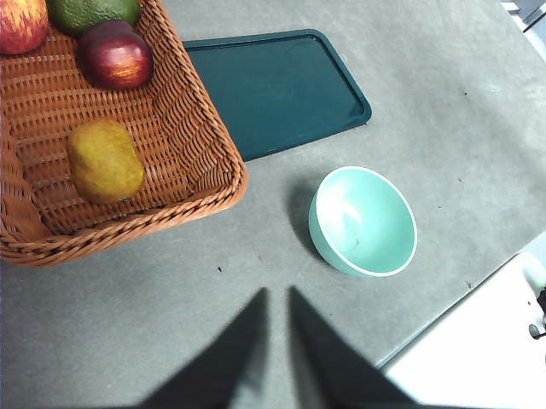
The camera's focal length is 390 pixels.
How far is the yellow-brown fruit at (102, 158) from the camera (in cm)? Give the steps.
Actual size ≈ 6.7 cm
Edge pixels: (89, 123), (119, 201)
Apparent size = √((119 − 89)² + (201 − 123)²) = 84 px
Distance from the camera = focal length × actual size ÷ apparent size = 390 × 6.7 ÷ 84 = 31.1 cm
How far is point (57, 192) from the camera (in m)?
0.33
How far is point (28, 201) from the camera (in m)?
0.31
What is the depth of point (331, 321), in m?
0.39
